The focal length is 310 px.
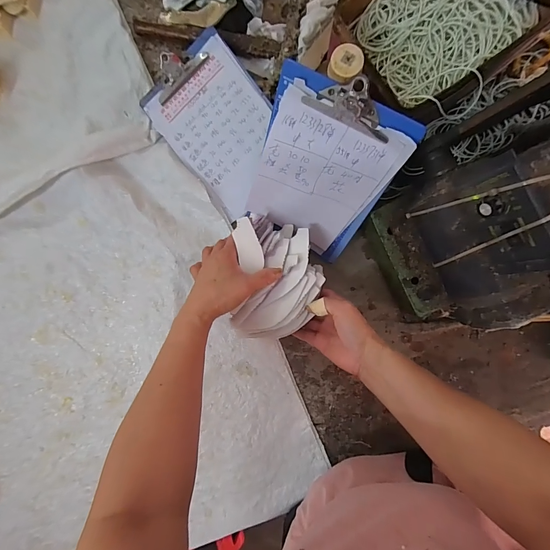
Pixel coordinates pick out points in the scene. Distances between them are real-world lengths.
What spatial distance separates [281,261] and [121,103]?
0.34 meters

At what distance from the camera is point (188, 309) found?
1.107ft

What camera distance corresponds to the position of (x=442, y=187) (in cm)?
30.4

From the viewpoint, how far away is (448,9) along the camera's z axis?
0.33 metres

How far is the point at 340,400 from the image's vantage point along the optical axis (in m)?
0.47

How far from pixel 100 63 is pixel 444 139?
49.0cm

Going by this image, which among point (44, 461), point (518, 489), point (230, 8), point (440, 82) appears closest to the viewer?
point (518, 489)

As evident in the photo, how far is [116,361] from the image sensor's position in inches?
19.24

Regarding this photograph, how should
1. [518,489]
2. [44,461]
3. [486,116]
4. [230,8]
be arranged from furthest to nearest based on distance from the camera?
[44,461] → [230,8] → [486,116] → [518,489]

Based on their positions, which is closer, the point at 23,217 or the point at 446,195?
the point at 446,195

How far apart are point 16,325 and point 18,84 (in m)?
0.37

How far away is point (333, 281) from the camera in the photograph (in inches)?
18.19

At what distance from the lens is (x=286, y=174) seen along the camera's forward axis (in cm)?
36.1

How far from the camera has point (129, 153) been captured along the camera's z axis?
18.43 inches

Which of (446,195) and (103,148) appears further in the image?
(103,148)

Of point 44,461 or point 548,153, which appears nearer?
point 548,153

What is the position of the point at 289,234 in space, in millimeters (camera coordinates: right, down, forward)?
(19, -55, 428)

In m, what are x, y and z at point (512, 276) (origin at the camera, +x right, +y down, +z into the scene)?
(0.223, 0.002, 0.296)

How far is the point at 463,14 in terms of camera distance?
334mm

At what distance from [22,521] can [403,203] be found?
78.1cm

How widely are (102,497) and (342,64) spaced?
410 millimetres

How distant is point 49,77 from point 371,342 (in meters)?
0.60

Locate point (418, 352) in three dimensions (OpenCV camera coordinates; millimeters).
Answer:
(211, 114, 463)
